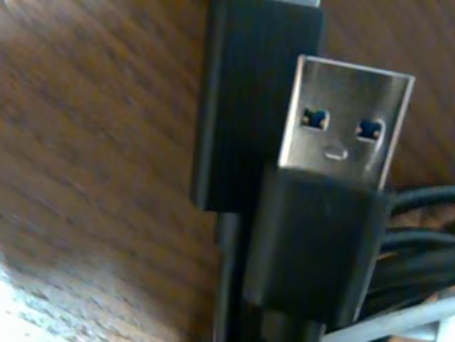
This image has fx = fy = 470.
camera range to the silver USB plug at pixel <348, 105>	6 centimeters
